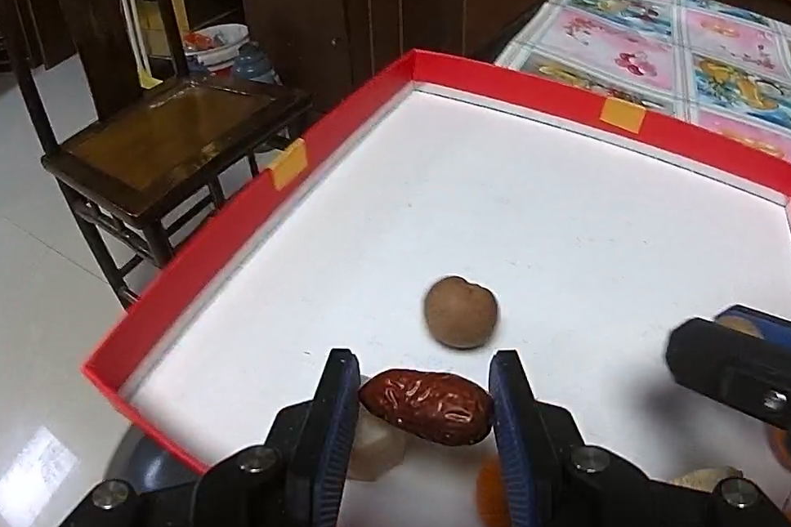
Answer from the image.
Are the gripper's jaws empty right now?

No, they are holding something.

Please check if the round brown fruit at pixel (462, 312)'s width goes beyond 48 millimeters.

Nope.

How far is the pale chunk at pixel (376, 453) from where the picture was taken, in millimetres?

132

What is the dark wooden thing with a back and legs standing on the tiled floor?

A wooden chair.

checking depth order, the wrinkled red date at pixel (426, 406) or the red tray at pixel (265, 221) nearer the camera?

wrinkled red date

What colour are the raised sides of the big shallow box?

The raised sides are red.

